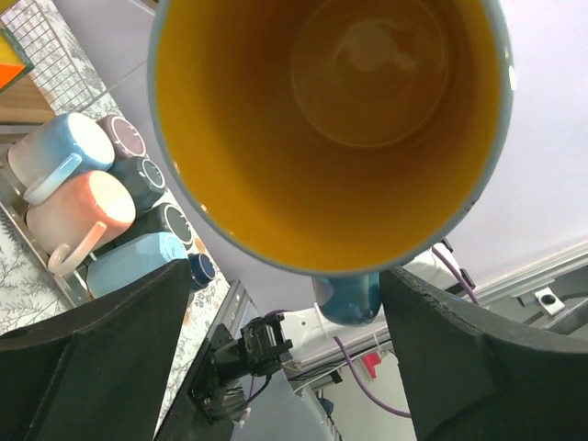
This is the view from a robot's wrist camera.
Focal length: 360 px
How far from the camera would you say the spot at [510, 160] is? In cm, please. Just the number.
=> 78.0
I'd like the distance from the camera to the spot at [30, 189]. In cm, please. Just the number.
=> 41.4
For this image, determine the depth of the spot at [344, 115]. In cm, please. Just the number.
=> 14.6
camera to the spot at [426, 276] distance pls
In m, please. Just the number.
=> 0.473
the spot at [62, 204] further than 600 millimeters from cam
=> nope
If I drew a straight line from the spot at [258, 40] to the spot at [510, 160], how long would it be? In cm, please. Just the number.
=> 83.5
